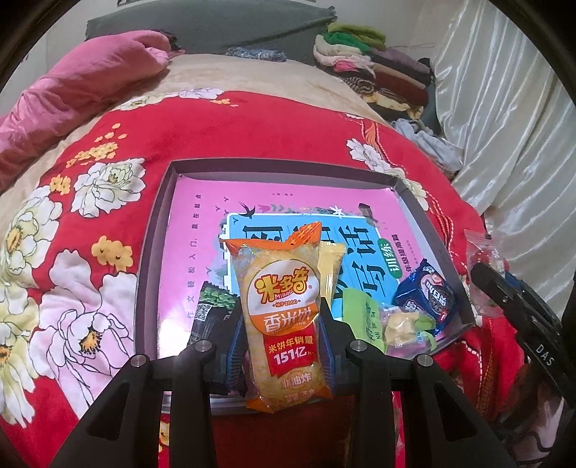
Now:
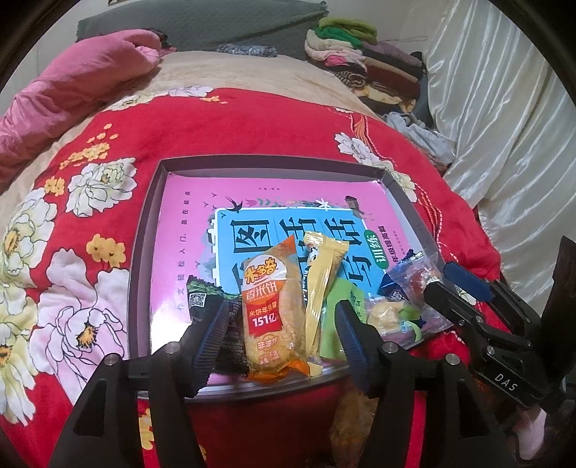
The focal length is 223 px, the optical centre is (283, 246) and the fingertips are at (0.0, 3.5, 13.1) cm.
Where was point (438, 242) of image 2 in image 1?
[449, 251]
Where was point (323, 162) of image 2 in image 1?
[336, 168]
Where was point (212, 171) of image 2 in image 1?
[224, 174]
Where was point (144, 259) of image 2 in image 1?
[153, 264]
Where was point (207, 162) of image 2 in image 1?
[218, 165]
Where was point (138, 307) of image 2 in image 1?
[146, 314]
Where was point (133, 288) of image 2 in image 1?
[140, 294]
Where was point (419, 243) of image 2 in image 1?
[431, 253]
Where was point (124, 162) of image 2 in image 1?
[133, 162]
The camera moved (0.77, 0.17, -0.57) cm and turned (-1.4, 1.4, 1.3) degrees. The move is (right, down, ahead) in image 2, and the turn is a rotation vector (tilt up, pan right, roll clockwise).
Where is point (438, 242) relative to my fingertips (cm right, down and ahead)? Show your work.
Match in image 1: (449, 251)
Lens distortion: too large to triangulate
Depth by eye ≈ 25.6 cm
Right of the camera ≈ 21.6 cm
Down from the camera ≈ -0.6 cm
Offset = (right, down, depth) − fingertips = (21.6, -0.6, 25.6) − (0.0, 3.5, 13.1) = (21.6, -4.1, 12.5) cm
Between the fingers? no
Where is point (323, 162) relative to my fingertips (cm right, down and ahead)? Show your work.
Match in image 1: (336, 168)
Lens distortion: small
Corrected for the turn = (336, 168) rotated by (1.4, -1.4, -1.3) degrees = (329, 161)
Parallax in x = 329 − 323 = 6 px, too small to triangulate
Depth by eye ≈ 26.5 cm
Right of the camera ≈ 5.0 cm
Down from the camera ≈ -10.7 cm
Offset = (right, down, depth) − fingertips = (5.0, -10.7, 26.5) − (0.0, 3.5, 13.1) = (5.0, -14.2, 13.4) cm
Between the fingers? no
